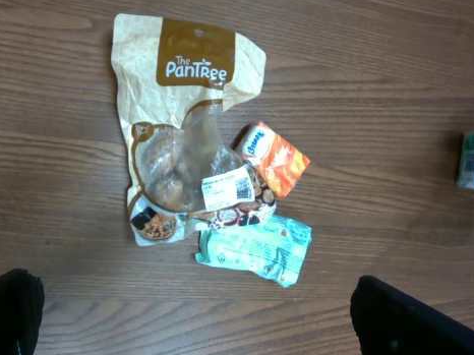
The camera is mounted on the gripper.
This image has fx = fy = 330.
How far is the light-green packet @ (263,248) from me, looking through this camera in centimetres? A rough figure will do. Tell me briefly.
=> Depth: 34 centimetres.
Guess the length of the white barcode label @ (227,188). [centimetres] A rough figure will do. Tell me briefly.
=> Best guess, 5 centimetres.
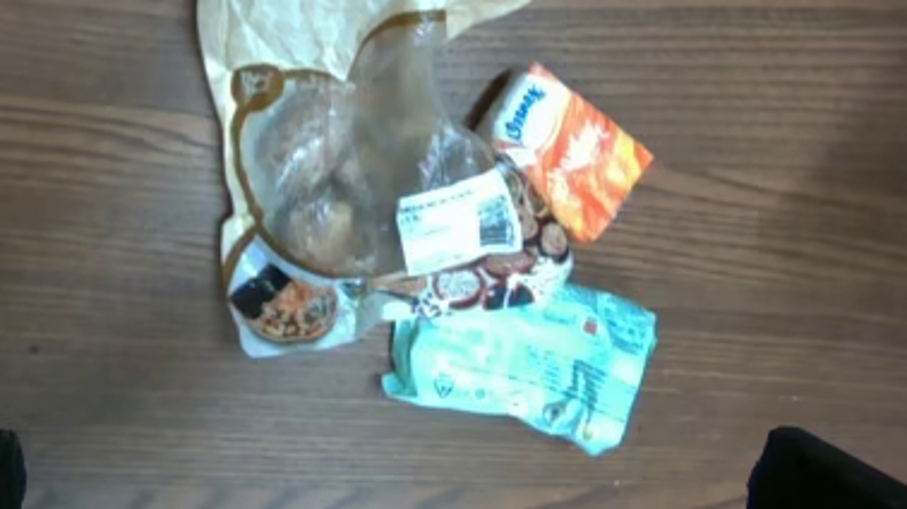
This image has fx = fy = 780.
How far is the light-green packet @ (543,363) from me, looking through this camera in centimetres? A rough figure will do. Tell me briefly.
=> Depth: 34 centimetres.
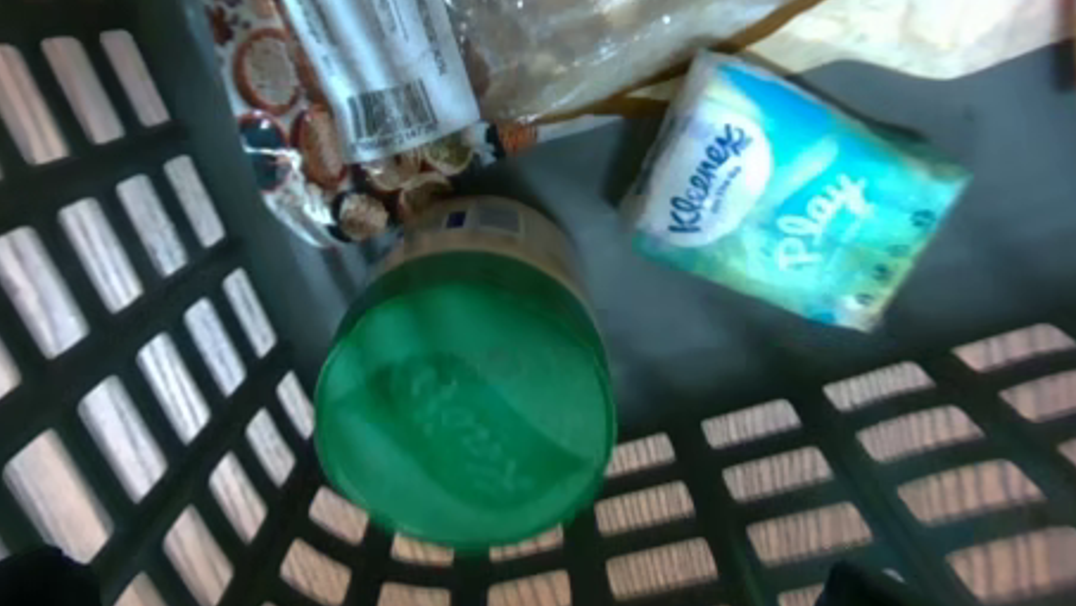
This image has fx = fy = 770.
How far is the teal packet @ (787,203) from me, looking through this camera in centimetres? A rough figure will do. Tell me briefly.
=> Depth: 20 centimetres.
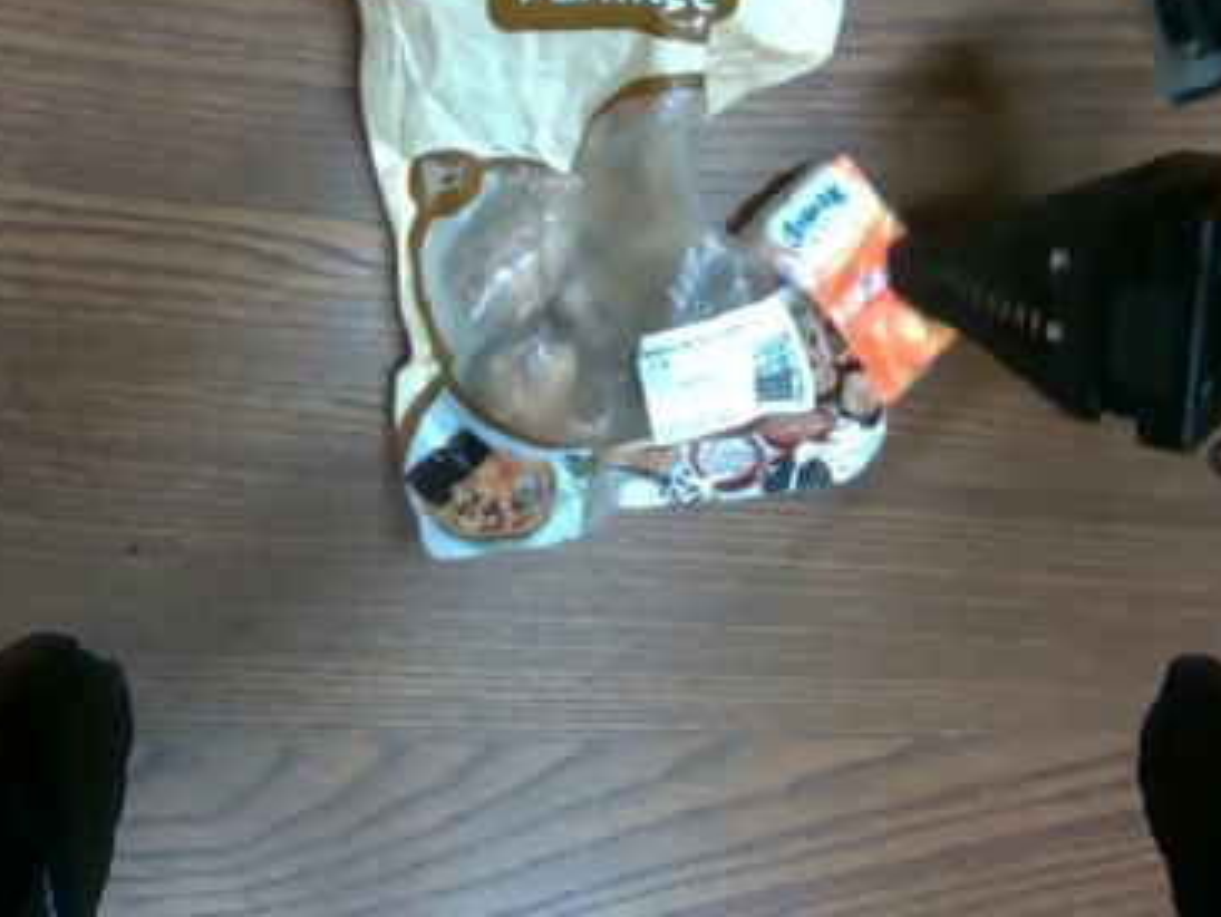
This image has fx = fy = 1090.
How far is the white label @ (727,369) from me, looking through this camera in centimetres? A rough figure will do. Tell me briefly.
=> Depth: 31 centimetres.
